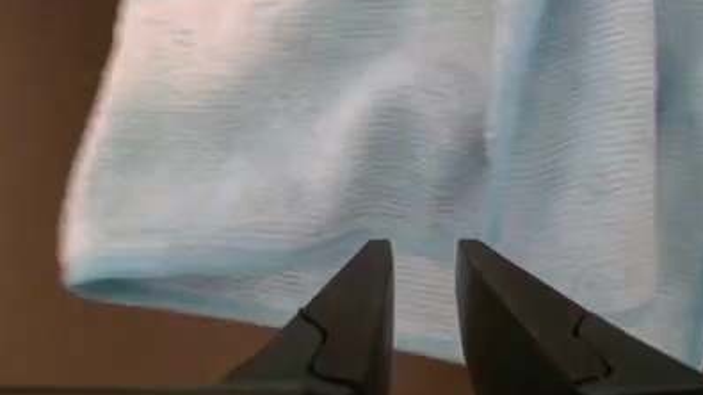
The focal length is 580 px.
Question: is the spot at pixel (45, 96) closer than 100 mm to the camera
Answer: no

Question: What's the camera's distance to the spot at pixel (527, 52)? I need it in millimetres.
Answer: 149 mm

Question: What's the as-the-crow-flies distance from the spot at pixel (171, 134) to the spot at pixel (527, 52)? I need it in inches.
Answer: 3.9 in

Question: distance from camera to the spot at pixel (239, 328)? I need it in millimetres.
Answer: 182 mm

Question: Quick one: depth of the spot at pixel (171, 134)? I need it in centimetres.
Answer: 15.9 cm

